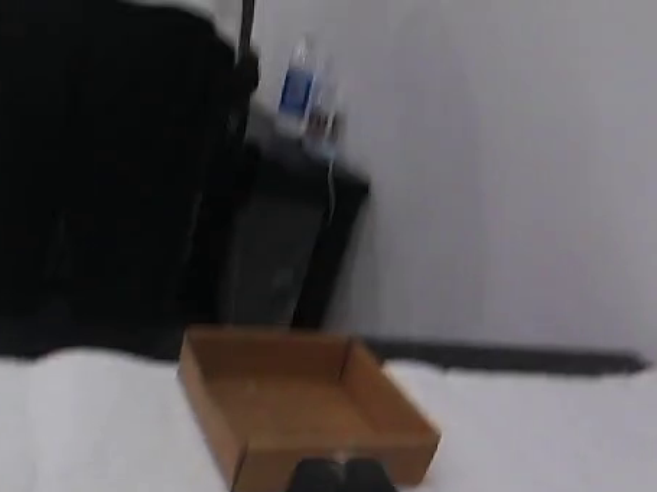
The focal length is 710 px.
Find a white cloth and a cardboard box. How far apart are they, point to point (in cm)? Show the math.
White cloth: at (38, 462), depth: about 43.6 cm
Cardboard box: at (269, 468), depth: about 45.5 cm
Offset across the image: about 13.9 cm
Depth offset = 45.5 - 43.6 = 1.9 cm
Total distance = sqrt(offset across the image^2 + depth offset^2) = sqrt(13.9^2 + 1.9^2) = 14.0 cm
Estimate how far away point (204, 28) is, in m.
0.965
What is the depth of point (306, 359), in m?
0.620
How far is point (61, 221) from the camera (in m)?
1.044
